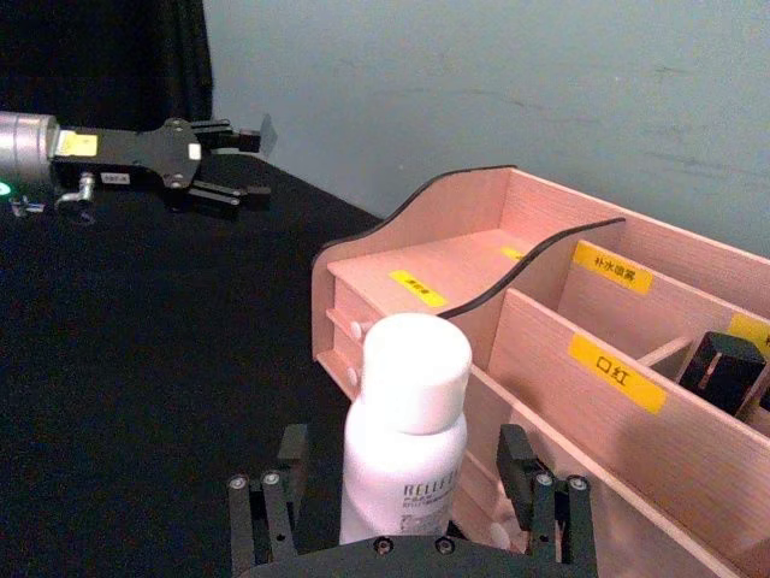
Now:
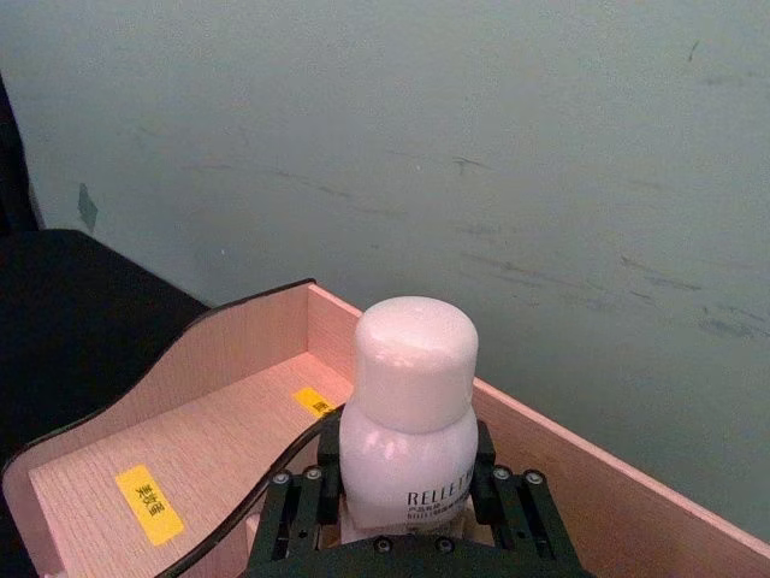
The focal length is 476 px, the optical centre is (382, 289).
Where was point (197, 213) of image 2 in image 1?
[382, 133]
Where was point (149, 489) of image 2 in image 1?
[414, 282]
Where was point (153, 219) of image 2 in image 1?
[334, 141]
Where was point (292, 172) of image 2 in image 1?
[488, 89]
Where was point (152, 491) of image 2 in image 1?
[417, 283]
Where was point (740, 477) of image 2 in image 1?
out of view
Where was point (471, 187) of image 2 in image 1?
[667, 92]
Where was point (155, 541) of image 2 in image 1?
[432, 305]
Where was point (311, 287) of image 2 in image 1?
[513, 170]
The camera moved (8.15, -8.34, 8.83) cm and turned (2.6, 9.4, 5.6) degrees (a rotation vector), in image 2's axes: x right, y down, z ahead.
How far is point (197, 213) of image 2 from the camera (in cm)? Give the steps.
Same point in image 1: (382, 133)
Lens distortion: small
Corrected for the turn = (382, 133) rotated by (-2.6, -9.4, -5.6) degrees = (290, 159)
Shift in x = 290 - 197 = 93 px
Pixels from centre = 290 - 382 = -92 px
Depth = (focal length × move right - pixels from centre × move ahead) / shift = (476 × 8.15 - (-92) × 8.83) / 93 = (3879.4 - (-812.36)) / 93 = 4691.76 / 93 = 50.4 cm
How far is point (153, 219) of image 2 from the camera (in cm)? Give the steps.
Same point in image 1: (334, 141)
Lens distortion: small
Corrected for the turn = (334, 141) rotated by (-2.6, -9.4, -5.6) degrees = (241, 169)
Shift in x = 241 - 153 = 88 px
Pixels from centre = 241 - 382 = -141 px
Depth = (focal length × move right - pixels from centre × move ahead) / shift = (476 × 8.15 - (-141) × 8.83) / 88 = (3879.4 - (-1245.03)) / 88 = 5124.43 / 88 = 58.2 cm
